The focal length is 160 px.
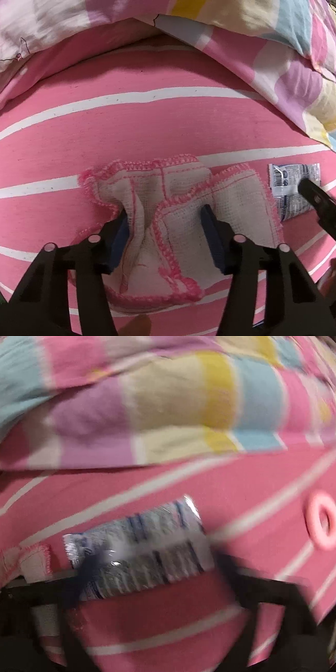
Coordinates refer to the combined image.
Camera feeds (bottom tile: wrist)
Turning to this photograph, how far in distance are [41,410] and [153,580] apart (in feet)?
0.557

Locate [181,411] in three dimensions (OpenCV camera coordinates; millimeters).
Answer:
(12, -77, 119)

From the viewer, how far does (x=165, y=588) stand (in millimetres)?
105

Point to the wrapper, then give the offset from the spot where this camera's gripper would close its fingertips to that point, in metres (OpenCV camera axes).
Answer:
(141,540), offset (-0.012, -0.007, -0.013)

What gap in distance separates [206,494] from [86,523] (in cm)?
10.4

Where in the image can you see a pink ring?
(323, 522)

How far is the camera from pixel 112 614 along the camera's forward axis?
98 mm

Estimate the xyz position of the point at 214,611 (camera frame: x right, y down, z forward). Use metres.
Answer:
(0.037, 0.081, 0.097)

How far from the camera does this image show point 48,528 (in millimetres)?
120

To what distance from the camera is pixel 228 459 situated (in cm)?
13.8

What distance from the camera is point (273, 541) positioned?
0.370ft

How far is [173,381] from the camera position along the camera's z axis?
0.098 m

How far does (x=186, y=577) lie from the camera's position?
0.353 ft

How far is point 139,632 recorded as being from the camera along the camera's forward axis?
93 millimetres

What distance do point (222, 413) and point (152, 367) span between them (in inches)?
2.86

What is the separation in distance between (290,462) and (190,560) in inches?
6.13

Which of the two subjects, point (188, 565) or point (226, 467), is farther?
point (226, 467)

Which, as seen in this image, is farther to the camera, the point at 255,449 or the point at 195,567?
the point at 255,449
